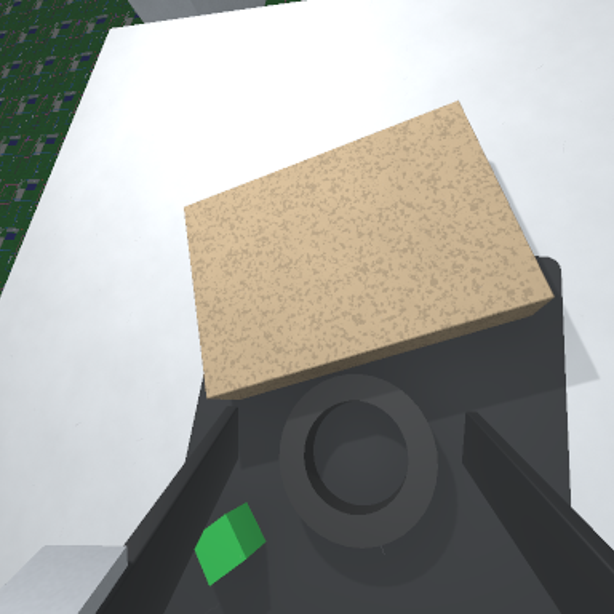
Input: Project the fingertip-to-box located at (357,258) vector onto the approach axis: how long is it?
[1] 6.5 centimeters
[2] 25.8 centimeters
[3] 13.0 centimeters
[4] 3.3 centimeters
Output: 3
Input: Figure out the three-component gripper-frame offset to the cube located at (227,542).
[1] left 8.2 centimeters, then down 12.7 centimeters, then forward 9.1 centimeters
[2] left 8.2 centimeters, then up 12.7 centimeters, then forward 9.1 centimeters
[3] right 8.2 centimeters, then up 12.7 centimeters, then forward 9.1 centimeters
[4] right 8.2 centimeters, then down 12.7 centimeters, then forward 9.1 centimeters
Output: 1
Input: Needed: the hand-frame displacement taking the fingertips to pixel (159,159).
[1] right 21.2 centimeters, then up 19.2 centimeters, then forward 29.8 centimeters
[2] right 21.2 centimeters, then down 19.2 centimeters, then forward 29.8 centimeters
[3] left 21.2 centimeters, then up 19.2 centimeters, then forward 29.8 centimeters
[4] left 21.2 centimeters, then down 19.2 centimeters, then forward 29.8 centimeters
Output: 3
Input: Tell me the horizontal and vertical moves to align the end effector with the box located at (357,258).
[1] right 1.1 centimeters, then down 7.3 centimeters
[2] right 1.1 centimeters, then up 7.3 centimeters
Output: 2
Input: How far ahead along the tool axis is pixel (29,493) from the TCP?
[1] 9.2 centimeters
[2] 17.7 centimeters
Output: 2
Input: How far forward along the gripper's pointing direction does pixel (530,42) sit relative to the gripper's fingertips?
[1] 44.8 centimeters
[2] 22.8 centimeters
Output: 2
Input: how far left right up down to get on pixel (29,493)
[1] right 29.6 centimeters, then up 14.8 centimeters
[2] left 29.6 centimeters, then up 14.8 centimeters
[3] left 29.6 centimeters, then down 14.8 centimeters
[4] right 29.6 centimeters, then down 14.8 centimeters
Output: 3
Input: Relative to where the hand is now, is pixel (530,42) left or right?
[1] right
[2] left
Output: 1
